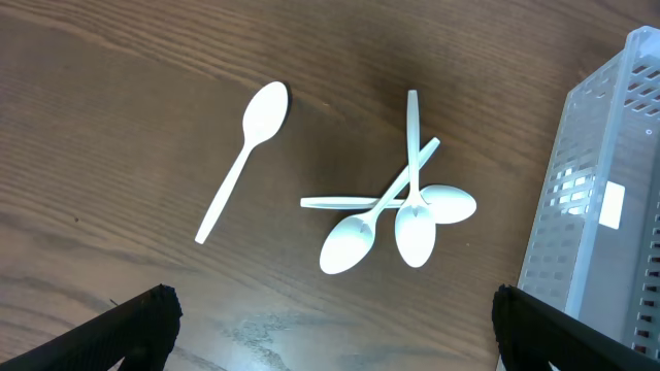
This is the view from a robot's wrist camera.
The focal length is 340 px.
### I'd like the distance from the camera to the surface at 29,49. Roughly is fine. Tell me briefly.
Roughly 34 centimeters.

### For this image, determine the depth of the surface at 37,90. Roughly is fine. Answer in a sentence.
That's 33 centimeters.

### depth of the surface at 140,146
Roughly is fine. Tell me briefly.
About 32 centimeters.

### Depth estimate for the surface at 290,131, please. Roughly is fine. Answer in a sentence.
Its depth is about 33 centimeters.

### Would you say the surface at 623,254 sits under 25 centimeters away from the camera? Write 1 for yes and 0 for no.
0

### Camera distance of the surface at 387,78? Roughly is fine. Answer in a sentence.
It's roughly 35 centimeters from the lens.

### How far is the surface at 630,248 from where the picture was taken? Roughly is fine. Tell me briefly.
Roughly 32 centimeters.

